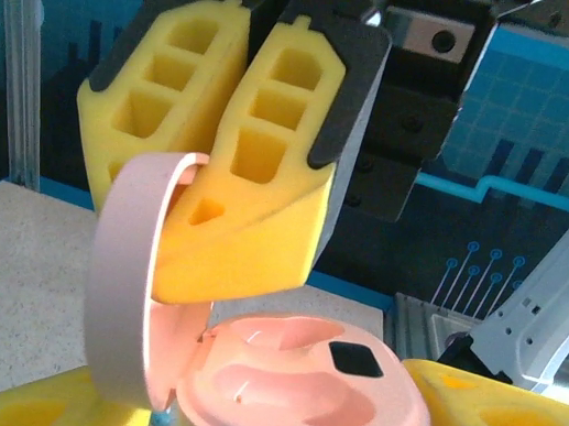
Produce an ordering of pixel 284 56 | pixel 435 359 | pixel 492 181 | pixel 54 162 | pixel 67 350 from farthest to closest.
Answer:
pixel 54 162 > pixel 492 181 > pixel 435 359 > pixel 67 350 > pixel 284 56

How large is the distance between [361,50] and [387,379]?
66mm

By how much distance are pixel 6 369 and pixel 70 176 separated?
1.525 ft

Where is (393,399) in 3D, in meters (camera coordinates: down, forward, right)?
(0.030, 0.069, 0.018)

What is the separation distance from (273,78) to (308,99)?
1.1 centimetres

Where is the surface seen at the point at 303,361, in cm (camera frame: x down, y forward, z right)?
(2.7, 7.6, 0.3)

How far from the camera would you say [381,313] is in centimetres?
68.5

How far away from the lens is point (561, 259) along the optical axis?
362 millimetres

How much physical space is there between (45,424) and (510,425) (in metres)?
0.07

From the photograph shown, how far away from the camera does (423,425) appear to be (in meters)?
0.07

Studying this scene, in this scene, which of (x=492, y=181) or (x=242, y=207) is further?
(x=492, y=181)

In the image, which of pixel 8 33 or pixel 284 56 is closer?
pixel 284 56

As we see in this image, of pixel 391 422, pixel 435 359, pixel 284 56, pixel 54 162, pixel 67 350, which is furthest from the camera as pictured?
pixel 54 162

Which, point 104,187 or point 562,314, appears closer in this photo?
point 104,187

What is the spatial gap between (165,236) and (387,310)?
0.69 m

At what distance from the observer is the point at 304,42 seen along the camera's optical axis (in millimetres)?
93

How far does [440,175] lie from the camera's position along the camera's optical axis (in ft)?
2.18

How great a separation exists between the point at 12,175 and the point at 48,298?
384 mm

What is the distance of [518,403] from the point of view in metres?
0.07

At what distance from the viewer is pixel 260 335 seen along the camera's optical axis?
0.09 metres

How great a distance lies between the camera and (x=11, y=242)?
60.3 centimetres

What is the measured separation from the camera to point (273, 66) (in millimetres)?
90

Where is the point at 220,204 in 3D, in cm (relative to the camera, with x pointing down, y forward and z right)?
(-0.2, 7.6, -1.1)
